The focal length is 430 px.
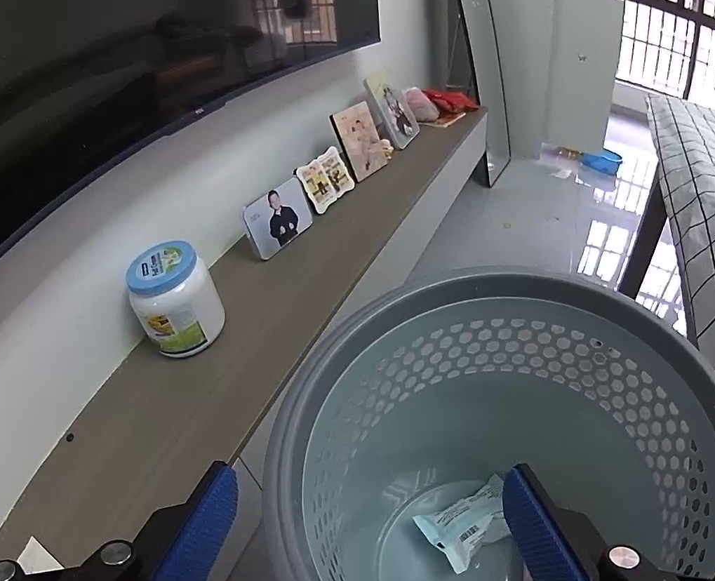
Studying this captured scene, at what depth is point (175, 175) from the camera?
0.732 m

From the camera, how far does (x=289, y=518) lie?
0.161 metres

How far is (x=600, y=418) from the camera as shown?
279 mm

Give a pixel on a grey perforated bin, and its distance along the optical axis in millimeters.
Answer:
(510, 280), 264 millimeters

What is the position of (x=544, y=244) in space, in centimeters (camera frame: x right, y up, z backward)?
(70.6, 19.2, -153.0)

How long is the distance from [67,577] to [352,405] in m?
0.204

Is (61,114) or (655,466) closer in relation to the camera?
(655,466)

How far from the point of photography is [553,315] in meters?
0.268

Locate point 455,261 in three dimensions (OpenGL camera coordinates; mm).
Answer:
(333, 104, -1459)

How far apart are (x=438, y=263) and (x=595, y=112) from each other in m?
1.380

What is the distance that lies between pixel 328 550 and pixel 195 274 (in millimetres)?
528

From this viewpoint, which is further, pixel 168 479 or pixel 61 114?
pixel 168 479

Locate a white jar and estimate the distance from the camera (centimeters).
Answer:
(173,301), 61.7 centimeters

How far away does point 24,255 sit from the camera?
493 mm

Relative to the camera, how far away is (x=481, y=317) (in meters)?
0.279

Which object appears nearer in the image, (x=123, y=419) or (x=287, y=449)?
(x=287, y=449)

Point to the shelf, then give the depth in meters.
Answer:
[259,335], 0.711 meters

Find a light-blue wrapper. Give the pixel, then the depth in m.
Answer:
(458, 524), 0.345 m

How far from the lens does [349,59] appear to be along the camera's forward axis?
3.779 ft

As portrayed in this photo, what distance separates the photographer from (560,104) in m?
1.932

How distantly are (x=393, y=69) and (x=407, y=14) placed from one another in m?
0.287
